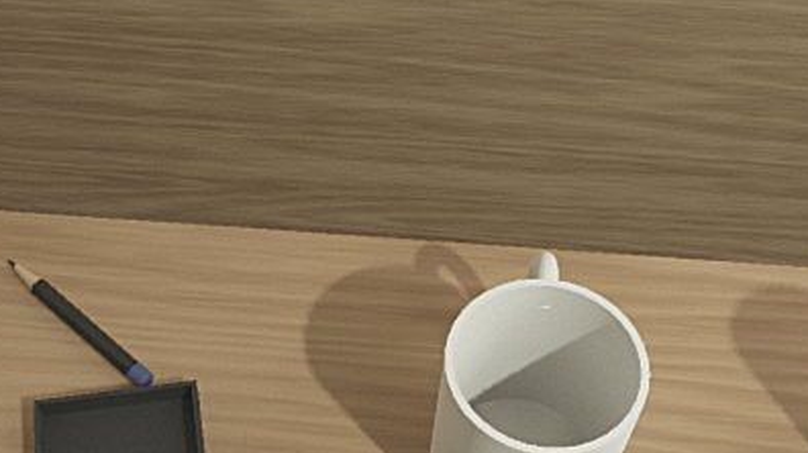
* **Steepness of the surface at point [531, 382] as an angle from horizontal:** 90 deg
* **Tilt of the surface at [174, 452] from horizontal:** 0 deg
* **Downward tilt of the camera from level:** 53 deg
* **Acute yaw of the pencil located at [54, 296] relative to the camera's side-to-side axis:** 42 deg
